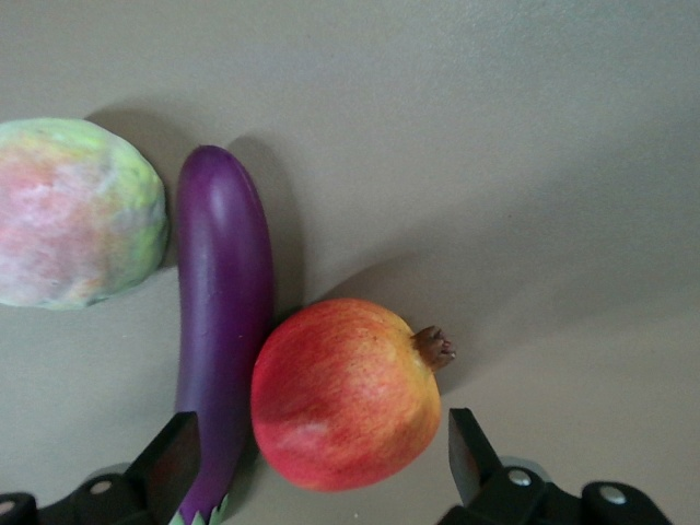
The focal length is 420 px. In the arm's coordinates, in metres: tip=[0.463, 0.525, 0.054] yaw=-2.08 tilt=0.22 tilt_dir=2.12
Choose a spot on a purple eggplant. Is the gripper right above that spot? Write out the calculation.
Purple eggplant: at (224, 306)
Spot straight below the gripper: (324, 418)
Gap right in the image ≈ -0.038 m
Gap up in the image ≈ 0.042 m
Image right, in the arm's axes = (cos(yaw), sin(yaw)) = (cos(-2.08), sin(-2.08)) = (-0.487, -0.873)
Image up, in the arm's axes = (-sin(yaw), cos(yaw)) = (0.873, -0.487)
Move = gap right × image right + gap up × image up = -0.038 × (-0.487, -0.873) + 0.042 × (0.873, -0.487) = (0.055, 0.013) m
Goal = tip + move = (0.463, 0.525) + (0.055, 0.013) = (0.518, 0.538) m
Length of the move = √(0.055² + 0.013²) = 0.057 m
Lined up (within 0.02 m)? 0.057 ≥ 0.02, so no
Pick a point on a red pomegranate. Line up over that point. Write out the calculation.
Red pomegranate: at (343, 393)
Spot straight below the gripper: (324, 418)
Gap right in the image ≈ 0.010 m
Gap up in the image ≈ 0.021 m
Image right, in the arm's axes = (cos(yaw), sin(yaw)) = (cos(-2.08), sin(-2.08)) = (-0.487, -0.873)
Image up, in the arm's axes = (-sin(yaw), cos(yaw)) = (0.873, -0.487)
Move = gap right × image right + gap up × image up = 0.010 × (-0.487, -0.873) + 0.021 × (0.873, -0.487) = (0.013, -0.019) m
Goal = tip + move = (0.463, 0.525) + (0.013, -0.019) = (0.476, 0.506) m
Length of the move = √(0.013² + (-0.019)²) = 0.023 m
Lined up before moving (within 0.02 m)? 0.023 ≥ 0.02, so no
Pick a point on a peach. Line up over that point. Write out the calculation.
Peach: at (78, 213)
Spot straight below the gripper: (324, 418)
Gap right in the image ≈ -0.078 m
Gap up in the image ≈ 0.081 m
Image right, in the arm's axes = (cos(yaw), sin(yaw)) = (cos(-2.08), sin(-2.08)) = (-0.487, -0.873)
Image up, in the arm's axes = (-sin(yaw), cos(yaw)) = (0.873, -0.487)
Move = gap right × image right + gap up × image up = -0.078 × (-0.487, -0.873) + 0.081 × (0.873, -0.487) = (0.109, 0.029) m
Goal = tip + move = (0.463, 0.525) + (0.109, 0.029) = (0.572, 0.554) m
Length of the move = √(0.109² + 0.029²) = 0.113 m
Lined up before moving (within 0.02 m)? 0.113 ≥ 0.02, so no
